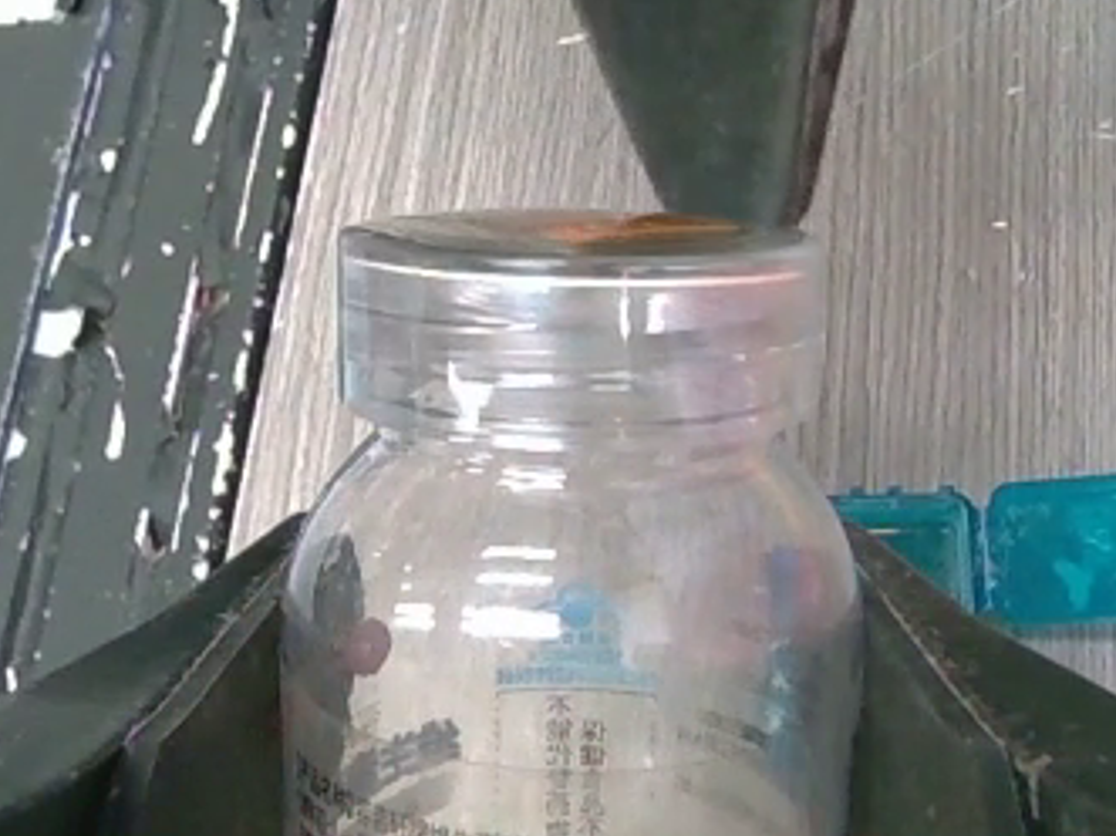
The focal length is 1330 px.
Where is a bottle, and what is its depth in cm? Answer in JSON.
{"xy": [578, 635], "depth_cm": 9.4}
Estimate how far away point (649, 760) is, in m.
0.095
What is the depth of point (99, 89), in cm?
35.3
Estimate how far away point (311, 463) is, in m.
0.315
